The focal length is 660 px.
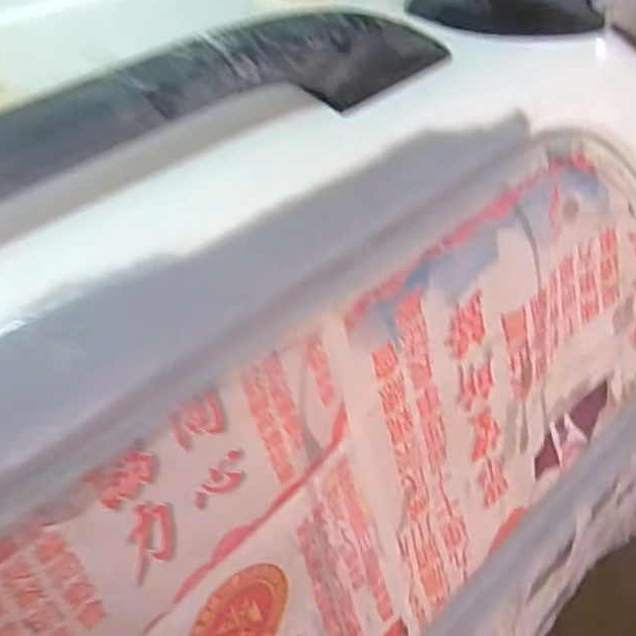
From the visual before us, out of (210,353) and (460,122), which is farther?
(460,122)

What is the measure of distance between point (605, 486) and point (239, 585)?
631 millimetres

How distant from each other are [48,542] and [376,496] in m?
0.30

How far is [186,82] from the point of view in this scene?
0.41m

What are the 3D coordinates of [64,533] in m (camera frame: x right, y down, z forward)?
(-0.144, 0.120, 0.377)

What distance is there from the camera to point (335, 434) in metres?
0.52

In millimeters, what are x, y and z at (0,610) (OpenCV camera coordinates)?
(-174, 157, 363)

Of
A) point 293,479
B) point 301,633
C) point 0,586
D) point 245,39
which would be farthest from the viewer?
point 301,633

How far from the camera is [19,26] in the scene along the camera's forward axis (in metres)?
0.53

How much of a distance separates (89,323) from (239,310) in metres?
0.10

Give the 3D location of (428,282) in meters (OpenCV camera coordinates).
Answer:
(0.092, -0.033, 0.564)

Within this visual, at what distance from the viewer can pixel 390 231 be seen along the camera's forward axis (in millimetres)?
503

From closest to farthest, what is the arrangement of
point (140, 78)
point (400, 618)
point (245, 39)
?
1. point (140, 78)
2. point (245, 39)
3. point (400, 618)

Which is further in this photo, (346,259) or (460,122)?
(460,122)

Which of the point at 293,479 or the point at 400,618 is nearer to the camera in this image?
the point at 293,479

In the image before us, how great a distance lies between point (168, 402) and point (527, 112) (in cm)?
42.1

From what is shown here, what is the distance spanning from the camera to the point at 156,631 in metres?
0.44

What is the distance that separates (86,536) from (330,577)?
251 mm

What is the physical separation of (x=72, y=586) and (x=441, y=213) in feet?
1.23

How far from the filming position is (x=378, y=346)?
21.64 inches

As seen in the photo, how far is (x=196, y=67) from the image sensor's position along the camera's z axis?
0.41m

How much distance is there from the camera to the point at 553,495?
0.83 m

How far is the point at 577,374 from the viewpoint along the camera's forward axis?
80.4cm
